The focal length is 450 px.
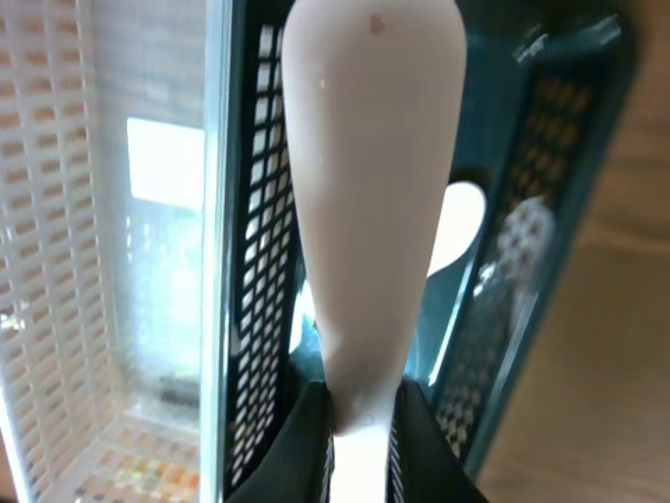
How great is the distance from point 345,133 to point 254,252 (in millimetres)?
144

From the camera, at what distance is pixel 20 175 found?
219mm

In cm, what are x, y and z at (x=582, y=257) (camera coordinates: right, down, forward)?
(13.6, 0.3, 24.1)

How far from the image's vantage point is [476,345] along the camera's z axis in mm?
237

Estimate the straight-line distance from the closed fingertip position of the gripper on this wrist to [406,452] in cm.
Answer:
2.8

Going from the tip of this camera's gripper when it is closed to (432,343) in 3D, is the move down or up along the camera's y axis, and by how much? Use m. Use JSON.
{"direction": "down", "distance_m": 0.021}

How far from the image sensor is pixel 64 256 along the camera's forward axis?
26.1cm

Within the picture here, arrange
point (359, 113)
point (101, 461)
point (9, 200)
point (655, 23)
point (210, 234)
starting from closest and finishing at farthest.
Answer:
1. point (359, 113)
2. point (210, 234)
3. point (655, 23)
4. point (9, 200)
5. point (101, 461)

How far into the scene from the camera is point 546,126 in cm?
19.6

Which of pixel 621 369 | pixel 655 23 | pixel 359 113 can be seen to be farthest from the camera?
pixel 621 369

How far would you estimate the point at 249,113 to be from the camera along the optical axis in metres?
0.16

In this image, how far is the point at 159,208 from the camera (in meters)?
0.28

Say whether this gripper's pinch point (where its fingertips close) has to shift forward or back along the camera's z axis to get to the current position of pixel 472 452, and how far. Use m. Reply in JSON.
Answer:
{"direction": "forward", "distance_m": 0.110}

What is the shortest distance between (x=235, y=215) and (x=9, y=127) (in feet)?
0.39

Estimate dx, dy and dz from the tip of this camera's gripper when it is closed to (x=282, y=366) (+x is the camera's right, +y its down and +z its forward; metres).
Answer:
(-0.038, 0.040, 0.199)

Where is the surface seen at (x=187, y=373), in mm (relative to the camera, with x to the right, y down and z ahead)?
(-105, 88, 332)

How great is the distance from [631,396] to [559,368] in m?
0.05

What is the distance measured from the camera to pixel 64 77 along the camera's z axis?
22.7 centimetres

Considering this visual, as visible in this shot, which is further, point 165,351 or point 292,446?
point 165,351

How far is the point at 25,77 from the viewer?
0.682 ft

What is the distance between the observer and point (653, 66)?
19.8 centimetres

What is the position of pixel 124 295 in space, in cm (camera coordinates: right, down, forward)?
(-14.2, 3.0, 31.4)

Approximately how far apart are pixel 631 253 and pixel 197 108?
0.25m

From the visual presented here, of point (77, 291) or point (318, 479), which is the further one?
point (77, 291)

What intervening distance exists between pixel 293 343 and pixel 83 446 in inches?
6.71

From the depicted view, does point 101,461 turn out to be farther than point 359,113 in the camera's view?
Yes

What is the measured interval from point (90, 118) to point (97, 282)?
104mm
